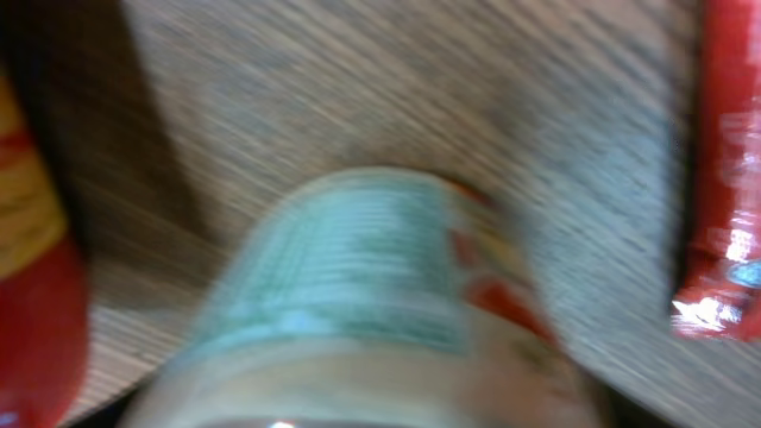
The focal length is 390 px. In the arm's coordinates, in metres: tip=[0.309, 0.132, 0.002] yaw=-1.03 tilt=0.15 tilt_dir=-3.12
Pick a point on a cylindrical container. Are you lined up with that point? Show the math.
Cylindrical container: pixel (43, 297)
Spot straight below the gripper: (380, 309)
Offset right in the image: about -0.070 m
Offset up in the image: about 0.022 m
Image right, in the arm's axes = (cos(yaw), sin(yaw)) = (cos(-1.03), sin(-1.03)) = (0.515, -0.857)
Image up, in the arm's axes = (-sin(yaw), cos(yaw)) = (0.857, 0.515)
Move = offset right * image right + offset up * image up = -0.070 * (0.515, -0.857) + 0.022 * (0.857, 0.515) = (-0.017, 0.071) m
Target = tip + move = (0.309, 0.132) + (-0.017, 0.071) = (0.292, 0.203) m
Length of the move = sqrt((-0.017)^2 + 0.071^2) = 0.073 m
Lined up (within 0.02 m)? 0.073 >= 0.02, so no
